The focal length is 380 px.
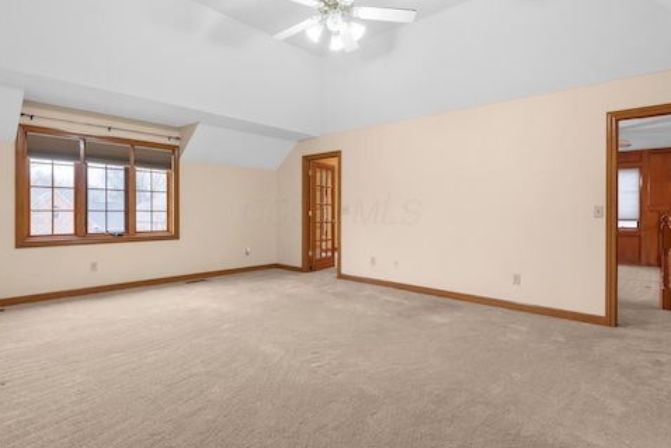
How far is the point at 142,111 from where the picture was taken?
4698mm

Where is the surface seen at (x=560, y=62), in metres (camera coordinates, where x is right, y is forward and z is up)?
(2.25, 3.76, 1.62)

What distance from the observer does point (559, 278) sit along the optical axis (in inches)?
156

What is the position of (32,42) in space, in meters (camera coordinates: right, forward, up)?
(-2.66, 3.24, 1.59)

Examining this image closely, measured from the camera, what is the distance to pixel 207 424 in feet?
6.46

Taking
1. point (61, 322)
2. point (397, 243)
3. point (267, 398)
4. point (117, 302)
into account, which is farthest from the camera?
point (397, 243)

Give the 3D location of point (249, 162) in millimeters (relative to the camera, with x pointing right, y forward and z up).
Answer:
(-1504, 6523, 1081)

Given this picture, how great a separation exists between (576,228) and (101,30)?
5020 millimetres

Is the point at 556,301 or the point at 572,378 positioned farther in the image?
the point at 556,301

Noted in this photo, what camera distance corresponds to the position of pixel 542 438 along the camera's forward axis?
1.88m

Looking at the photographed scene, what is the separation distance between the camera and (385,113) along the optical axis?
17.3ft

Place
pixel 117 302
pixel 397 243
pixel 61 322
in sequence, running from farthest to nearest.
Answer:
pixel 397 243 → pixel 117 302 → pixel 61 322

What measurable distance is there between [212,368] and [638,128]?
272 inches

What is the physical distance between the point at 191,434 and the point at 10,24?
356cm

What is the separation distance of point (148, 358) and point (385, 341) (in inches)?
72.6

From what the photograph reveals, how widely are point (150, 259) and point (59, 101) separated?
7.56ft

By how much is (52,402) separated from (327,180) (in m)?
5.63

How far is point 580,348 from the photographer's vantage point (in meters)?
3.09

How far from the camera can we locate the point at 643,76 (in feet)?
11.3

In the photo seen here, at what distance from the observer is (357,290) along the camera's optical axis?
5.25 meters

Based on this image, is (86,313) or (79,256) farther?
(79,256)

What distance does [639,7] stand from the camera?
3.20 metres
